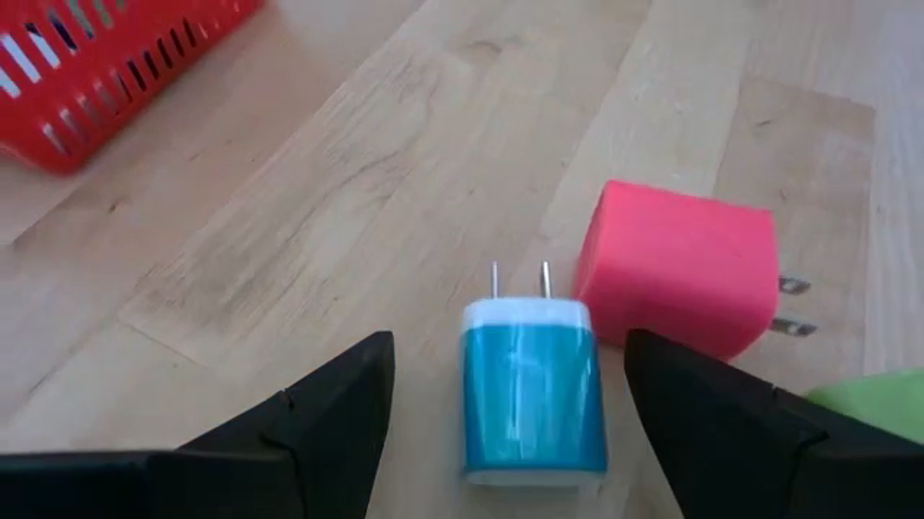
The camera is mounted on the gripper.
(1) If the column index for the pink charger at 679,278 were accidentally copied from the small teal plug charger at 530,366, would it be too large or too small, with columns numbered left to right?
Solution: too small
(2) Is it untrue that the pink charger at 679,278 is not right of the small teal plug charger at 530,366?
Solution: yes
